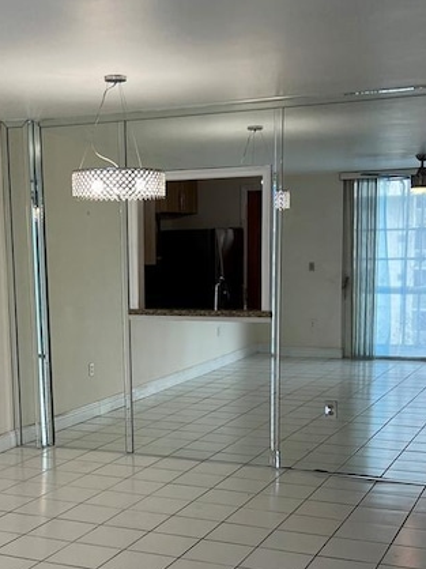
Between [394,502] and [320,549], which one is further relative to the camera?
[394,502]

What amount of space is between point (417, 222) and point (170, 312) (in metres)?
1.65

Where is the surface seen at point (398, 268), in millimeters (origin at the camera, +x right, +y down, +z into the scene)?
(1194, -88, 5648)

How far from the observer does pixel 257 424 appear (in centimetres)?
577

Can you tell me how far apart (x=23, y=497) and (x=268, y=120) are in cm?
264

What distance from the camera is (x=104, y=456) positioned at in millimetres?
5549

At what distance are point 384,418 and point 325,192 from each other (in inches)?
62.4

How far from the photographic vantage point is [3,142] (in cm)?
579

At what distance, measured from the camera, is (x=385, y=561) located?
3.62 m

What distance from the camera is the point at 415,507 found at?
4440 mm

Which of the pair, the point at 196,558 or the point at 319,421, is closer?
the point at 196,558

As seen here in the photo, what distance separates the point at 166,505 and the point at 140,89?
2241 millimetres

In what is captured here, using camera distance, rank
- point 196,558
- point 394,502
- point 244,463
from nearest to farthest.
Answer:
point 196,558 < point 394,502 < point 244,463

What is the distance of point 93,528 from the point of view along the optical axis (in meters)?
4.03

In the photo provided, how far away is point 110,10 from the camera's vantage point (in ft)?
10.1

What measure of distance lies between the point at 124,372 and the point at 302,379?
1.22 metres

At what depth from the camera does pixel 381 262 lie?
580 centimetres

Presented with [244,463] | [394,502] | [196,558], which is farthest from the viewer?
[244,463]

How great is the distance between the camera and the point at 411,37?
12.2 feet

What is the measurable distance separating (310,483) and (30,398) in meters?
2.15

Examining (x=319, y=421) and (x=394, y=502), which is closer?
(x=394, y=502)

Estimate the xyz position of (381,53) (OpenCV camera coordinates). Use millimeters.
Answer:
(747, -1016, 4021)

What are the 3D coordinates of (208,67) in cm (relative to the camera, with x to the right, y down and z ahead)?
(-3, -101, 416)
